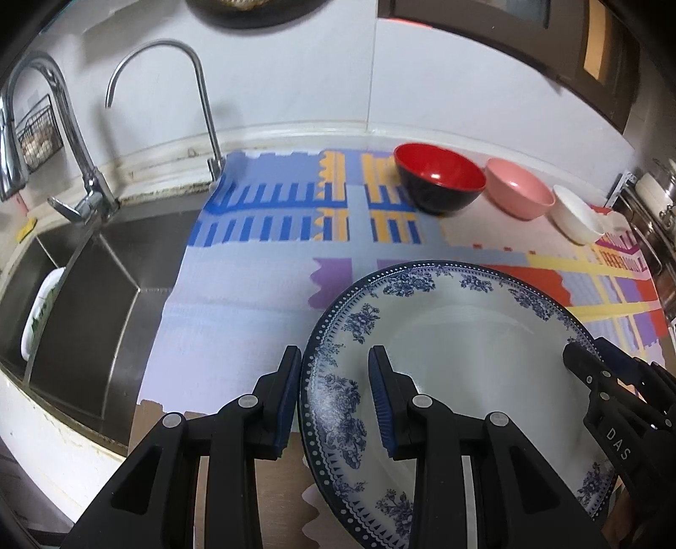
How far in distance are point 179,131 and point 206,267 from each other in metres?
0.295

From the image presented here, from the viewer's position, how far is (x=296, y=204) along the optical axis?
307 mm

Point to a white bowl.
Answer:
(576, 215)

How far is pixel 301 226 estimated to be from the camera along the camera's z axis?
282 millimetres

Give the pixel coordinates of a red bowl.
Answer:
(439, 178)

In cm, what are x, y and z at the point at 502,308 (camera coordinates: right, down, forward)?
(11.8, 1.6, 15.6)

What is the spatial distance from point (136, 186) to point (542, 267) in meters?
0.689

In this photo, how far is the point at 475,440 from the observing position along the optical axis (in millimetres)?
61

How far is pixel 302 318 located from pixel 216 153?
0.262 m

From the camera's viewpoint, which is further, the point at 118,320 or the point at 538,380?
the point at 118,320

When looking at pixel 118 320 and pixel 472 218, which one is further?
pixel 472 218

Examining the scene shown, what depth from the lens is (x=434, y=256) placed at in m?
0.261

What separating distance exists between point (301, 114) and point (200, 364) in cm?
37.2

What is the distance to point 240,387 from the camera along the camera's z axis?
0.581 feet

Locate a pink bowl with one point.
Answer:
(519, 192)

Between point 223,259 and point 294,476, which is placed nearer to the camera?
point 294,476

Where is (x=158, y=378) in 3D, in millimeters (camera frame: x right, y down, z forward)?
(-153, 79, 176)

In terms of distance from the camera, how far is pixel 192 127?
0.330 m

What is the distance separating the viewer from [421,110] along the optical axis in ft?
1.084

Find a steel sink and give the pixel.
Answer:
[85,287]

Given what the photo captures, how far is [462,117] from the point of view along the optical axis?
1.083ft
